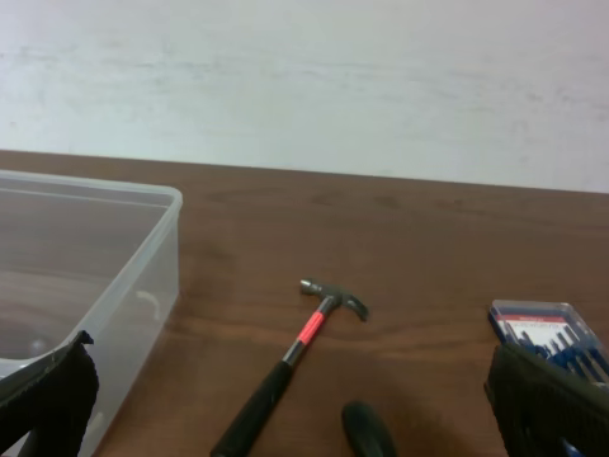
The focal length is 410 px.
For the jaws to point directly at the small hammer near (242, 432), the camera frame direction is down.
Along the tool axis, the container near (33, 255) sits beyond the tool tip by 25.1 cm.
The arm's lateral step to align the jaws with the small hammer near (242, 432) is 2.9 cm to the left.
The sideways correction needed to align the end effector with the container near (33, 255) is 23.1 cm to the left.
To be level with the small hammer near (242, 432), the gripper must still advance 10.8 cm.
